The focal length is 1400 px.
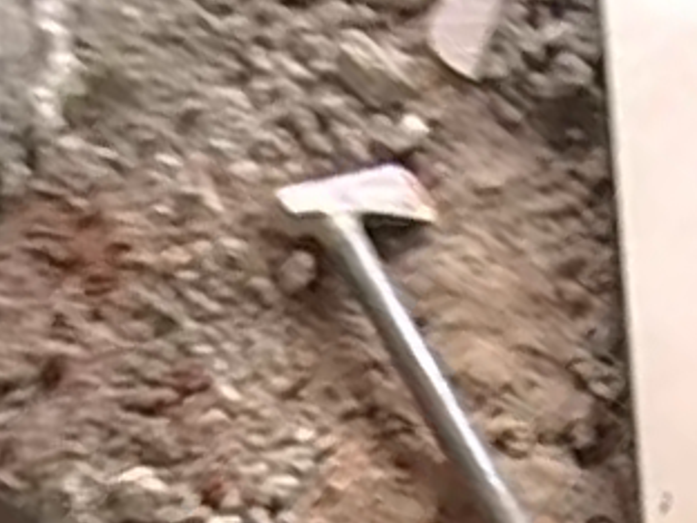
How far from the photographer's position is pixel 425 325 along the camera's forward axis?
77.9cm

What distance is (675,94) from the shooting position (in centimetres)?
81.5

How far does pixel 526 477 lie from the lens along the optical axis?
0.707 m

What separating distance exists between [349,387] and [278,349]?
0.150 ft

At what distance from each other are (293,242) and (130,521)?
7.72 inches

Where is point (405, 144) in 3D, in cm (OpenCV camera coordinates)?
(3.5, -7.2, 85.5)

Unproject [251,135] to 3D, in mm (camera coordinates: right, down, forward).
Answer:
(-58, -76, 854)

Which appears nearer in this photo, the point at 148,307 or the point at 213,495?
the point at 213,495

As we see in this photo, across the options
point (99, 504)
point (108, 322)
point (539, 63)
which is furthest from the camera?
point (539, 63)

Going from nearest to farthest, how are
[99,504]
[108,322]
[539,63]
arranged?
1. [99,504]
2. [108,322]
3. [539,63]

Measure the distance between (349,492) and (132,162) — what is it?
25.6 cm

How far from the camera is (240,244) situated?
2.648 ft

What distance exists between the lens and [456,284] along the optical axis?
79.8cm

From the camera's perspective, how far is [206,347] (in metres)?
0.772

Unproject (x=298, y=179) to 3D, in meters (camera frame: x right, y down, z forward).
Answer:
(-0.029, -0.048, 0.834)

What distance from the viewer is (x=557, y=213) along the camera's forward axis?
81.8 cm

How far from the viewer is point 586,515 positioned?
695mm

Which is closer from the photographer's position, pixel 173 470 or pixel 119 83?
pixel 173 470

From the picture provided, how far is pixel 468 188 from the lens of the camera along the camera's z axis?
0.839 metres

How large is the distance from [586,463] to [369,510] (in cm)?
11.3

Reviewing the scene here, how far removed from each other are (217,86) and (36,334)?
0.206 metres

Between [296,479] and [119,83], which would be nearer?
[296,479]

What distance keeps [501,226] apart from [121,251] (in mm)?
218
